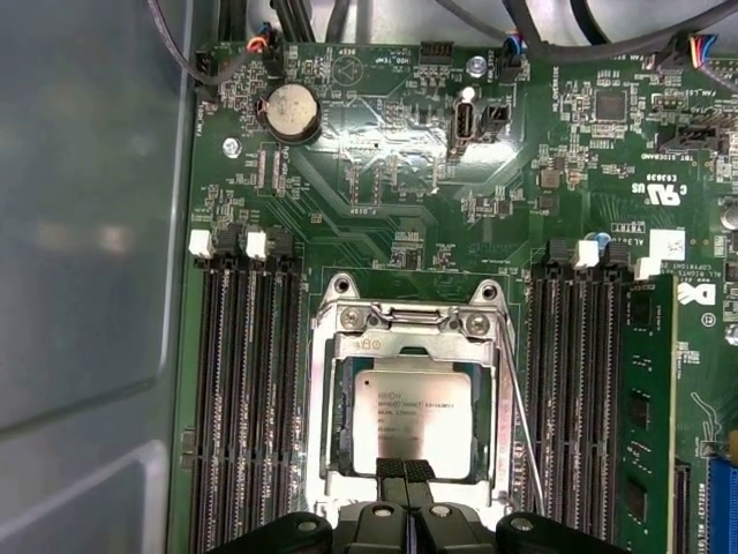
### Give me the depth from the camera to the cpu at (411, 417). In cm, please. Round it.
16

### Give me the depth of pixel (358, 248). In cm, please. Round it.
18

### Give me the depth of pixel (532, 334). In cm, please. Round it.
17

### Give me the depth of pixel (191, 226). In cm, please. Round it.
18

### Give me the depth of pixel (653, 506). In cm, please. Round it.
14

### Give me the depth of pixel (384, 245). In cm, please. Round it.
18

